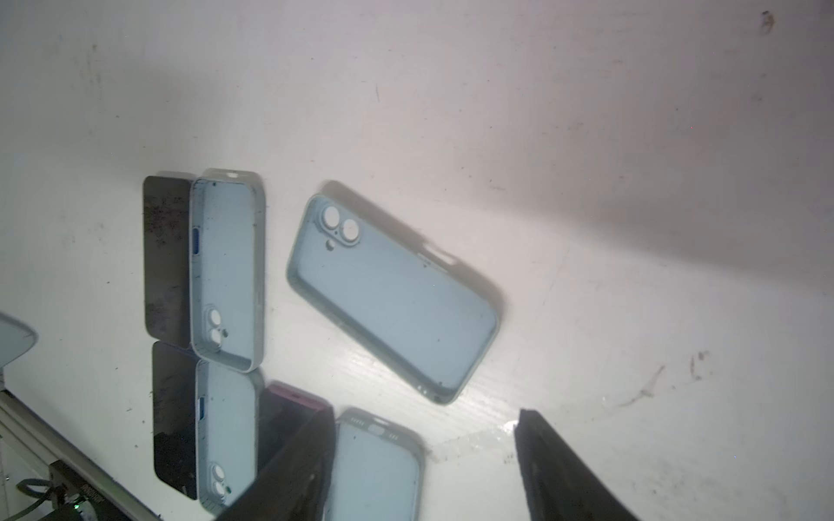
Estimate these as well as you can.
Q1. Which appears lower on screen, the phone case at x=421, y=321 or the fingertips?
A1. the fingertips

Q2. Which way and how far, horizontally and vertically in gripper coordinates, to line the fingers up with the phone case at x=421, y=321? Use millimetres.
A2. 1 mm right / 35 mm down

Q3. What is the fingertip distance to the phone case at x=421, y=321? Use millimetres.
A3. 101 mm

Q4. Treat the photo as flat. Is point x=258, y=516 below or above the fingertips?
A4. below

